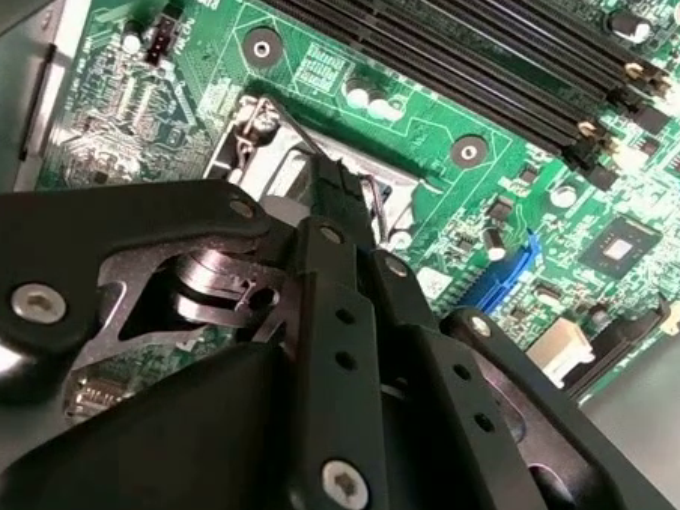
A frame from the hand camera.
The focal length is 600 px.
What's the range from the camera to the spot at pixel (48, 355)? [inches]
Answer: Its depth is about 2.6 inches.
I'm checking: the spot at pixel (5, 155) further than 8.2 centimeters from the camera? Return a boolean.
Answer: True
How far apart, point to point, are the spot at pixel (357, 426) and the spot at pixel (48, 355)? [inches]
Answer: Just about 1.5 inches.
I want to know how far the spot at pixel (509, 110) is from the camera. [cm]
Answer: Maybe 18.6 centimeters.
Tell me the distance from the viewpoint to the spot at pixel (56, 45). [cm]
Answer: Somewhere near 17.6 centimeters.
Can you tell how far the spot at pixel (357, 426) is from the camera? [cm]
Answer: I'd say 7.5 centimeters.
